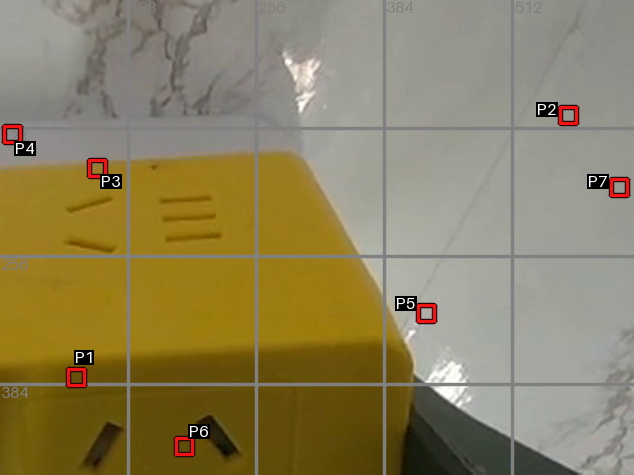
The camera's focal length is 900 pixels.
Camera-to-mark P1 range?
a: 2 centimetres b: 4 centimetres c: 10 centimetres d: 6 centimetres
c
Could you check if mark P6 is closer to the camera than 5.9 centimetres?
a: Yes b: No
b
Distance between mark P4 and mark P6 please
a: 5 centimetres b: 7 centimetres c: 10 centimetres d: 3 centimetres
c
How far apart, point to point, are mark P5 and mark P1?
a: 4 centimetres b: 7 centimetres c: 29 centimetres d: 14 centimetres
d
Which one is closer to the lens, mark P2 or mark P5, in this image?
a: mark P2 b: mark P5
a
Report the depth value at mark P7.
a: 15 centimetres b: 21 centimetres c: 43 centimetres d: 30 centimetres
b
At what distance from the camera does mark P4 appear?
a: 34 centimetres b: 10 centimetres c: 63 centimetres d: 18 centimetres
d
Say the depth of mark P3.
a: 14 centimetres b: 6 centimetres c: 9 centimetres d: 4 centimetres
a
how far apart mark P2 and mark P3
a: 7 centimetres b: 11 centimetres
b
